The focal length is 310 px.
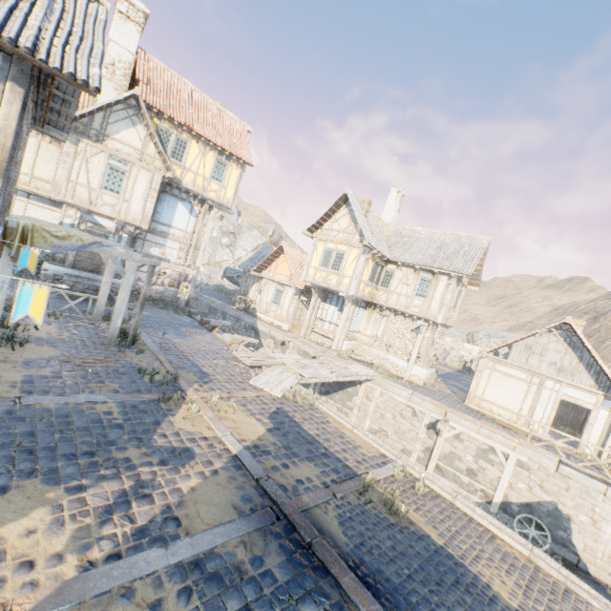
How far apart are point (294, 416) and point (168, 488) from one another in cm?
439

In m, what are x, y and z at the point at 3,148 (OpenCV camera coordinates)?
(-5.22, -2.71, 5.27)

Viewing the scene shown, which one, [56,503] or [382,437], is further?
[382,437]

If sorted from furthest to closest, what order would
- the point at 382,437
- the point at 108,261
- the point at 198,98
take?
the point at 198,98 > the point at 108,261 > the point at 382,437

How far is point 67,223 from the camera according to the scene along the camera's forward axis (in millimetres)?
14508

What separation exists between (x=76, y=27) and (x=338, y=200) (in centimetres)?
1443

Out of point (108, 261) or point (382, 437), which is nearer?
point (382, 437)

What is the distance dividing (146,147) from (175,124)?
2030mm

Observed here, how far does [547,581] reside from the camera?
540cm

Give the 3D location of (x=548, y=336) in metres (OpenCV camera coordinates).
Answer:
(12.39, 1.58, 15.58)

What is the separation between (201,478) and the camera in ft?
17.1

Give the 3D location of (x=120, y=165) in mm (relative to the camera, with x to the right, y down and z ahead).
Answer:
(-9084, -6878, 15023)

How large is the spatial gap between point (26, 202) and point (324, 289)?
54.8 ft

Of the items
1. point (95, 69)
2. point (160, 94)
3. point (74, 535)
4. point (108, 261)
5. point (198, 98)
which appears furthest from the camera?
point (198, 98)

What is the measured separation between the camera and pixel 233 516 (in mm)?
4645

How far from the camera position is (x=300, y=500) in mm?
5414

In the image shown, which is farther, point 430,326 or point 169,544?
point 430,326

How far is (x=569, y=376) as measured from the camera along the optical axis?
48.9 feet

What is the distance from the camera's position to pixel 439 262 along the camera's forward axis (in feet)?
61.5

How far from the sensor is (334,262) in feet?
63.9

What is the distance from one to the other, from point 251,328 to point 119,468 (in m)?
18.1

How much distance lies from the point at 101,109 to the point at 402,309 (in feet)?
62.6

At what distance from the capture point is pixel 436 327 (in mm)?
18922
